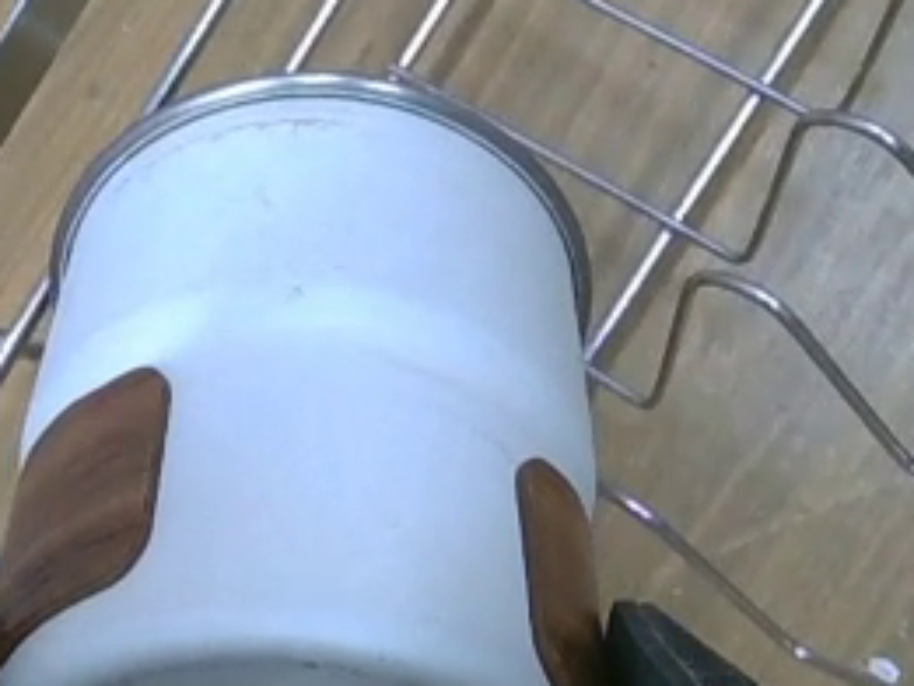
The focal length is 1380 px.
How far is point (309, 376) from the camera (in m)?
0.134
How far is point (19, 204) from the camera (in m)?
0.314
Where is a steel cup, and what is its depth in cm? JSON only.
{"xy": [295, 551], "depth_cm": 12.1}
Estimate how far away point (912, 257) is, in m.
0.268
